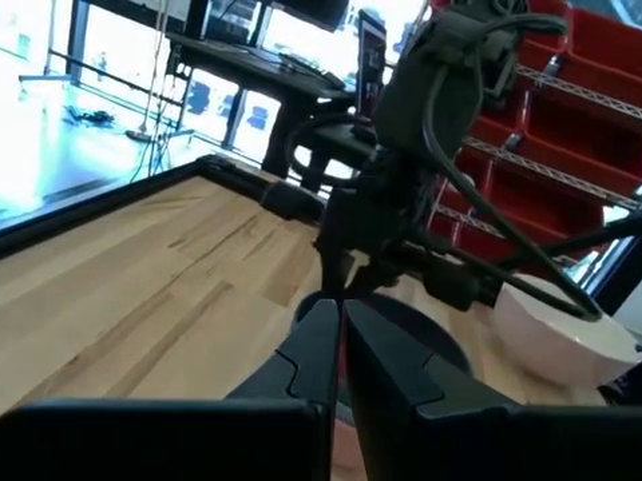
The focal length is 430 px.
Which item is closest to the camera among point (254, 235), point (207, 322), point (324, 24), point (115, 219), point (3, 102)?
point (207, 322)

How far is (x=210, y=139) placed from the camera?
341.5 cm

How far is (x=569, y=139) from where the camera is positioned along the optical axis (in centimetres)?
209.1

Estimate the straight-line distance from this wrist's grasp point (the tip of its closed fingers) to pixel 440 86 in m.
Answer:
0.207

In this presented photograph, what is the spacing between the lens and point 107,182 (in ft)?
7.586

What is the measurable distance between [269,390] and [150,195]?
0.645 m

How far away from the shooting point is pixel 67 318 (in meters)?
0.376

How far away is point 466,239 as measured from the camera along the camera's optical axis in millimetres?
2224

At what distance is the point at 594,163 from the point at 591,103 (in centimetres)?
26.2

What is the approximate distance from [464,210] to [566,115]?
630mm

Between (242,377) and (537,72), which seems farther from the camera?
(537,72)

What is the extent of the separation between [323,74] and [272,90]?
0.767 feet

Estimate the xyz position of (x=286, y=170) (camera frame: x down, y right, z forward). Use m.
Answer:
(-0.185, -0.092, 1.144)

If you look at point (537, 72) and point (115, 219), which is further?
point (537, 72)

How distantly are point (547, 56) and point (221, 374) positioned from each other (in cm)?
204.5

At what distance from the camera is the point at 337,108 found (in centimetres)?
125.7

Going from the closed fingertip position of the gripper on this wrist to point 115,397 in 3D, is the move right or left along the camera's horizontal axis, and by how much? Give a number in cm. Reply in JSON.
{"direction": "left", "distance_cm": 16.4}

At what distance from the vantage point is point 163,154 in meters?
2.935

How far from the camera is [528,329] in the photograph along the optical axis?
22.78 inches

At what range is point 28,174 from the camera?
2062mm

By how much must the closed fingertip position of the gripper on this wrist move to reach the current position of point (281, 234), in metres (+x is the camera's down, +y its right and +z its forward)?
(-0.030, -0.068, 0.593)

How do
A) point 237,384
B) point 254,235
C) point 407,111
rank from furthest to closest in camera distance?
point 254,235 → point 237,384 → point 407,111

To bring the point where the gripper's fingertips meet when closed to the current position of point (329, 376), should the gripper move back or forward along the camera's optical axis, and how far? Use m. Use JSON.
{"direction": "back", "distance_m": 0.044}

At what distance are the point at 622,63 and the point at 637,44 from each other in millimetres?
86

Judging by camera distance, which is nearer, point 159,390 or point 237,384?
point 159,390

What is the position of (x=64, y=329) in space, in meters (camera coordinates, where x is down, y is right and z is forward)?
(0.078, -0.225, 0.364)

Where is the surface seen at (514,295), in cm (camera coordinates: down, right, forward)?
(7.6, 26.2, 60.4)
